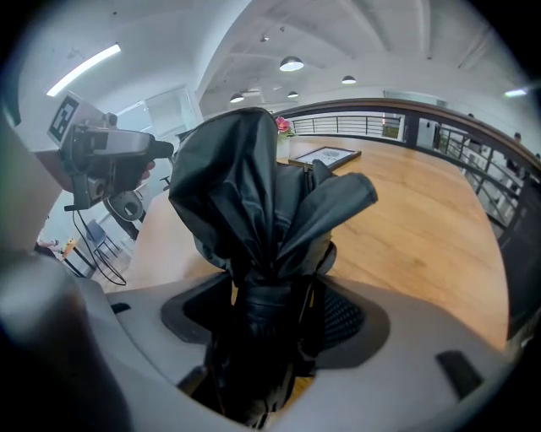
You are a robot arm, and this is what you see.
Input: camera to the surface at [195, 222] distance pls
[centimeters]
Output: About 6.8 centimeters.
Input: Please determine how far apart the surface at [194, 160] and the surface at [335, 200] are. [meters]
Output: About 0.079 meters apart.
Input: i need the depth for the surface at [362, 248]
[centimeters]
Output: Depth: 12.4 centimeters.
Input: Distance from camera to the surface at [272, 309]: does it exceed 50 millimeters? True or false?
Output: True.
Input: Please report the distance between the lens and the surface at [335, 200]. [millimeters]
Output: About 62 millimeters from the camera.
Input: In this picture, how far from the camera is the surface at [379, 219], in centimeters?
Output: I'd say 14.8 centimeters.
